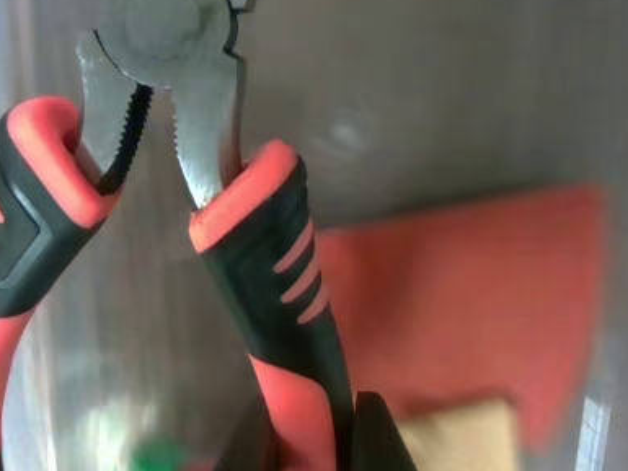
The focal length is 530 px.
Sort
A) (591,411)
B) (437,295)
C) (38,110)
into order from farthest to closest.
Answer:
(591,411) > (437,295) > (38,110)

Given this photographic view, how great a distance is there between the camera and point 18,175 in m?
0.064

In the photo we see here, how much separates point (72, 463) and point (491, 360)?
0.123 metres

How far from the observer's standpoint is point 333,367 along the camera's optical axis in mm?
74

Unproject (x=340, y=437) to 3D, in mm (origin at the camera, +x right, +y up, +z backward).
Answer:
(4, -29, -77)

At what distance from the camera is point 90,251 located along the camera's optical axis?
143mm

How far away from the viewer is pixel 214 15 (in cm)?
6.7

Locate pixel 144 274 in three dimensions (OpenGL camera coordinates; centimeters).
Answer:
(-4.7, -1.1, -14.6)

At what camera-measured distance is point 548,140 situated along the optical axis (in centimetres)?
15.3

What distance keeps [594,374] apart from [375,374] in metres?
0.080

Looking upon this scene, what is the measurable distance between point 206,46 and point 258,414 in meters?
0.055

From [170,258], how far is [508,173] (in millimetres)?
99

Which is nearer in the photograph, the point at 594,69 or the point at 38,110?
the point at 38,110

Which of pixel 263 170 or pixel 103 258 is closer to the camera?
pixel 263 170

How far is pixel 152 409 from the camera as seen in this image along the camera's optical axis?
0.504 ft

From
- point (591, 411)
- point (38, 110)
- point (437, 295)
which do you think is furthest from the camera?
point (591, 411)

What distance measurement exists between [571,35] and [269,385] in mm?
134

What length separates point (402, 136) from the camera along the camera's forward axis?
14.8 cm

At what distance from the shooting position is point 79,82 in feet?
0.440

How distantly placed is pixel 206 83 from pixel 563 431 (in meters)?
0.163

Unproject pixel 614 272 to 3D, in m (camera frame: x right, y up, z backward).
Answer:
(0.092, -0.012, -0.164)

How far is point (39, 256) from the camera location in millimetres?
66
